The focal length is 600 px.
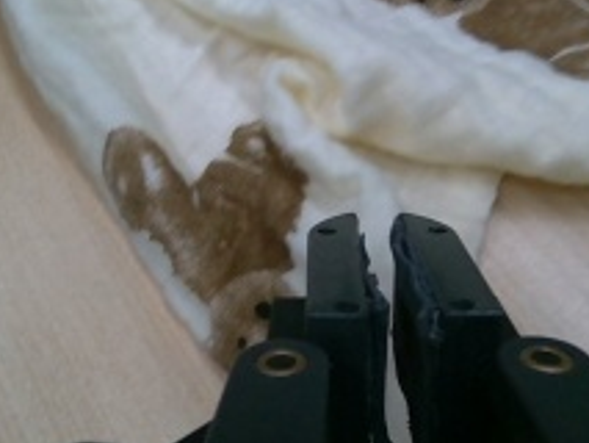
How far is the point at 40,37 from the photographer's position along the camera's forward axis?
0.564 ft

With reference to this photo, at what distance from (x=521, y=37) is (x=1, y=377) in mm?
160

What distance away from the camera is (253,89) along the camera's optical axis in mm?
152

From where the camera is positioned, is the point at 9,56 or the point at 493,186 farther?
the point at 9,56

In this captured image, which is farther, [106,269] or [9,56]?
[9,56]

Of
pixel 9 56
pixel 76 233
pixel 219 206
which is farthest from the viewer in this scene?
pixel 9 56

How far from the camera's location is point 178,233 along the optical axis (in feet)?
0.451

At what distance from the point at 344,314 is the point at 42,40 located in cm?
13.9

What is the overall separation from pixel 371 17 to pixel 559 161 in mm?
68

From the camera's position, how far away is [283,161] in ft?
0.444

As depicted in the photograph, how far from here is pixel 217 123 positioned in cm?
14.9

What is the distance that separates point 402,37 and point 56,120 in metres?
0.098

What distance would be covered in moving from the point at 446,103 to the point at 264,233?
0.057m

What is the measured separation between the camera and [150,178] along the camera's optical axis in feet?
0.475

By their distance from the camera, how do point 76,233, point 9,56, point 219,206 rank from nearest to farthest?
point 219,206
point 76,233
point 9,56

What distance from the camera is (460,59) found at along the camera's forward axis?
0.158 metres

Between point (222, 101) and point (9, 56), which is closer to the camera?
point (222, 101)

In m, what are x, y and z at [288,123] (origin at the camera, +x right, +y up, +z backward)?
(-0.001, 0.023, -0.140)

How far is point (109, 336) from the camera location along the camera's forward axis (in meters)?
0.141

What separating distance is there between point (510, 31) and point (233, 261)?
0.343ft

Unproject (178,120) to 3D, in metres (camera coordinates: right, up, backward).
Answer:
(-0.029, 0.025, -0.152)

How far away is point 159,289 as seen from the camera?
0.471 feet

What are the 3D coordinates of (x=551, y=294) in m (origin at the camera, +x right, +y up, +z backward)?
(0.059, -0.017, -0.133)
